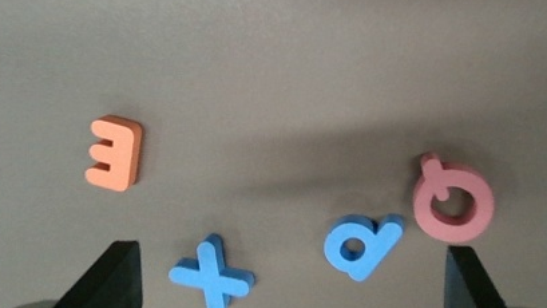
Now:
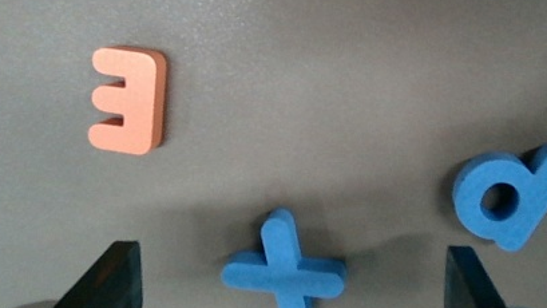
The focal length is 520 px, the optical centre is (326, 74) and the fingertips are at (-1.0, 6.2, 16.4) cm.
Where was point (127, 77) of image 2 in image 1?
[114, 140]
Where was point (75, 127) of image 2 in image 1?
[76, 166]
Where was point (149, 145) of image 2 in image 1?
[126, 185]
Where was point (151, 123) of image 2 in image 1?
[129, 171]
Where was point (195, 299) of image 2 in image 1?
[151, 286]
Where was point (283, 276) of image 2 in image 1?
[210, 279]
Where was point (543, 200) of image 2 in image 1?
[380, 252]
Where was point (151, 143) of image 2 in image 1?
[128, 184]
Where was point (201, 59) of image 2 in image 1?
[166, 131]
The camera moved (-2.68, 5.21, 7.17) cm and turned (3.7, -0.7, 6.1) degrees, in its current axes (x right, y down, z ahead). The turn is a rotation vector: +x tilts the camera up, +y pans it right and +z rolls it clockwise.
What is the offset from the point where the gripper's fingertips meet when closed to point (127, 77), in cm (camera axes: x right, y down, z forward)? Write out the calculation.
In image 1: (114, 140)
Lens distortion: small
Without the rotation = (114, 140) rotated by (-3.7, 0.7, -6.1) degrees = (129, 196)
Shift in y = 196 - 77 = 119 px
Pixels from centre = 196 - 74 = 122 px
Depth = (focal length * move down - pixels from centre * move ahead) / shift = (520 * 5.21 - 122 * 7.17) / 119 = (2709.2 - 874.74) / 119 = 1834.46 / 119 = 15.4 cm
Right of the camera = (x - centre x) * depth / focal length = (127 - 326) * 15.4 / 520 = -5.9 cm
Down from the camera = (y - centre y) * depth / focal length = (77 - 74) * 15.4 / 520 = 0.1 cm
From the fingertips = (right, down, depth) - fingertips = (-5.9, 0.1, 15.4) - (-1.0, 6.2, 16.4) = (-4.9, -6.1, -1.0) cm
Between the fingers? no
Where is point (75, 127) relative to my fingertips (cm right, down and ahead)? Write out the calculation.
In image 1: (76, 166)
Lens distortion: small
Without the rotation = (76, 166) rotated by (-3.7, 0.7, -6.1) degrees = (93, 227)
Shift in y = 227 - 127 = 100 px
Pixels from centre = 227 - 74 = 153 px
Depth = (focal length * move down - pixels from centre * move ahead) / shift = (520 * 5.21 - 153 * 7.17) / 100 = (2709.2 - 1097.01) / 100 = 1612.19 / 100 = 16.1 cm
Right of the camera = (x - centre x) * depth / focal length = (75 - 326) * 16.1 / 520 = -7.8 cm
Down from the camera = (y - centre y) * depth / focal length = (127 - 74) * 16.1 / 520 = 1.6 cm
From the fingertips = (right, down, depth) - fingertips = (-7.8, 1.6, 16.1) - (-1.0, 6.2, 16.4) = (-6.8, -4.6, -0.3) cm
Between the fingers? no
